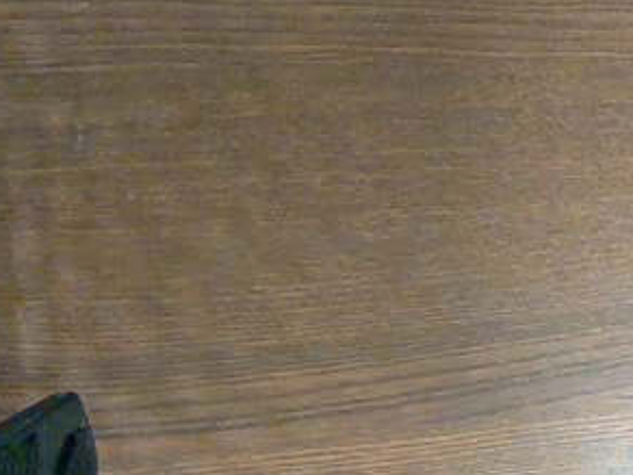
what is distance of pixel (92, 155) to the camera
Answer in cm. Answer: approximately 33.6 cm
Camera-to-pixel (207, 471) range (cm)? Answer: approximately 33.1 cm
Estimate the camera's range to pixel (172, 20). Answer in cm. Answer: approximately 33.8 cm
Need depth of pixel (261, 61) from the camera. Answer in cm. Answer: approximately 33.8 cm
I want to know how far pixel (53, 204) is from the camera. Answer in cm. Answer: approximately 33.6 cm
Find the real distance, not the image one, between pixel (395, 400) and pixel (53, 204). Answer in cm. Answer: approximately 17.6 cm
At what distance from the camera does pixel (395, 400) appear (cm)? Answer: approximately 33.2 cm
